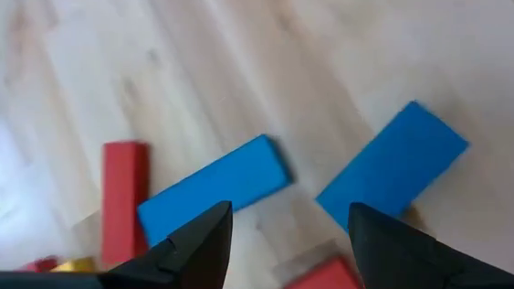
Rotate this picture by 180°. Which side is the blue block @ x=416, y=146 on relative to the yellow block @ x=81, y=264, right or left?
Answer:
Left.
Would the blue block @ x=416, y=146 lead if the blue block @ x=416, y=146 and the yellow block @ x=81, y=264 got reeled in toward the camera together?
Answer:
Yes.
A list sorted from nearest to farthest from the camera puts the yellow block @ x=81, y=264 before the blue block @ x=416, y=146. Is that order wrong or correct?
Answer:
Wrong.
Looking at this photo, which side of the blue block @ x=416, y=146 holds the yellow block @ x=81, y=264, right or left?
Answer:
Left.
Swiping the red block @ x=126, y=155 toward the gripper: right or left, from the camera's view?
Answer:
Right.
Suppose the image is mirrored top-to-bottom; is the yellow block @ x=81, y=264 then positioned lower in it than the blue block @ x=416, y=146?
Answer:
No.
